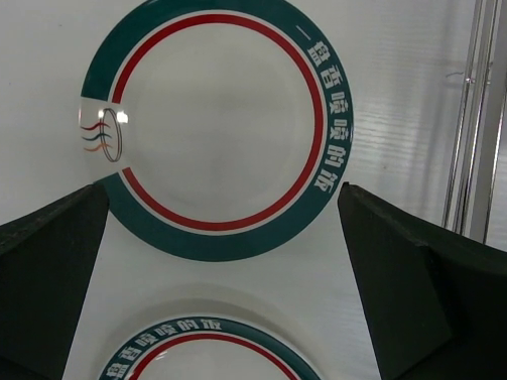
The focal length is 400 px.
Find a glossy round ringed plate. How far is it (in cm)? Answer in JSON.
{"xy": [218, 113], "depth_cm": 29.4}
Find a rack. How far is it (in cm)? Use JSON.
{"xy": [478, 133], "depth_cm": 26.7}
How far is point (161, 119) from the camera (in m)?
0.301
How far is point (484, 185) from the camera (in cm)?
26.6
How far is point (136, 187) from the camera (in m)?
0.302
